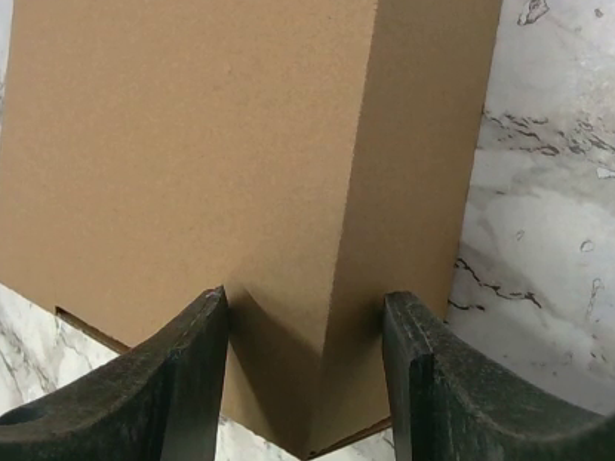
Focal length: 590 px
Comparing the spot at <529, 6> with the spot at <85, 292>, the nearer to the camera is the spot at <529, 6>.
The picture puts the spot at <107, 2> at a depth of 191 millimeters.
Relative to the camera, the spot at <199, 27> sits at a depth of 160 millimeters.
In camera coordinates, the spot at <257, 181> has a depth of 146 millimeters.
